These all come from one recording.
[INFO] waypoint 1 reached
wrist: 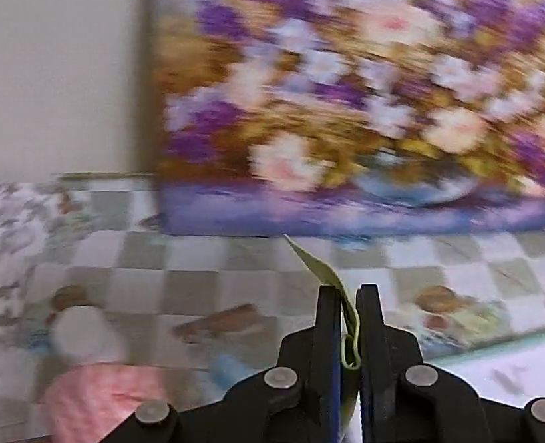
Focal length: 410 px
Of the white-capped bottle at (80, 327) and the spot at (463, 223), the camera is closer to the white-capped bottle at (80, 327).
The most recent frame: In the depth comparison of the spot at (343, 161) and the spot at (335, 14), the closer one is the spot at (335, 14).
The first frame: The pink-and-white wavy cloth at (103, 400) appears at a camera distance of 28.2 cm.
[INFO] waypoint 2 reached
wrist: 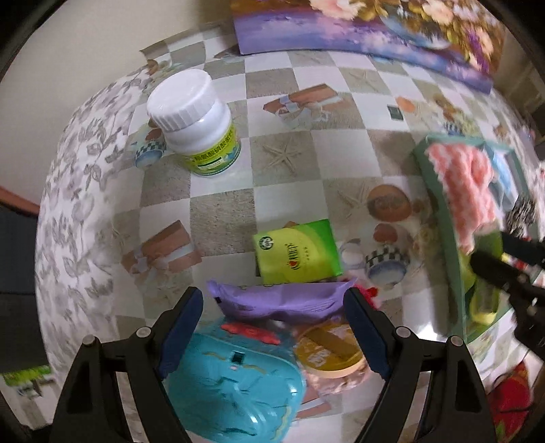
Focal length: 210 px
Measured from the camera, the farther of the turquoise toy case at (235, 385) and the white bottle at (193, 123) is the white bottle.
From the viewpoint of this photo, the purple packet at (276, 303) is 13.2 cm away.
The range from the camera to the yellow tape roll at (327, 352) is 11.7 cm.
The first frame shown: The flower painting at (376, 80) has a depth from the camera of 42.0 cm.
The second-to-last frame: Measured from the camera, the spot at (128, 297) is 44.8 cm away.
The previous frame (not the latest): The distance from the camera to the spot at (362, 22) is 39.0 cm.
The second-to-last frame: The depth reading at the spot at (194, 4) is 38.3 cm.
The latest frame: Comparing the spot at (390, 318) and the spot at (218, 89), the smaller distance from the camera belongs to the spot at (390, 318).
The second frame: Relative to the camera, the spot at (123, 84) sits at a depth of 26.4 cm.
